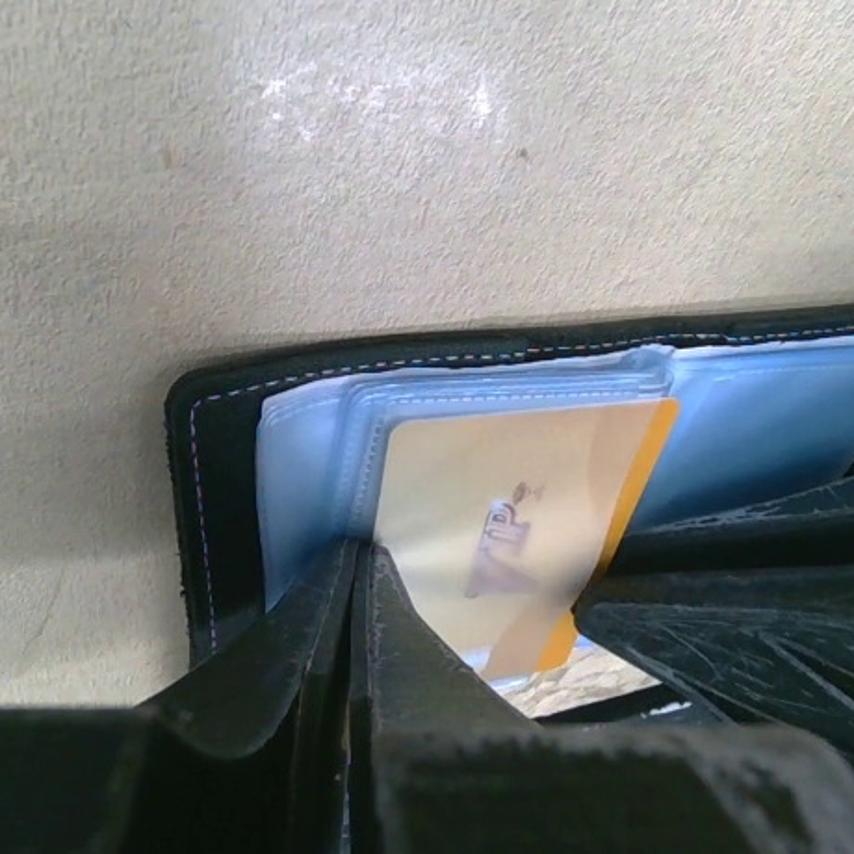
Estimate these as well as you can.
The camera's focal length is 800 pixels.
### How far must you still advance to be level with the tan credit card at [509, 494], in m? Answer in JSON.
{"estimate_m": 0.009}

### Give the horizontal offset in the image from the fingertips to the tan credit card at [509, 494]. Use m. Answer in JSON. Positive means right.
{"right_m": 0.029}

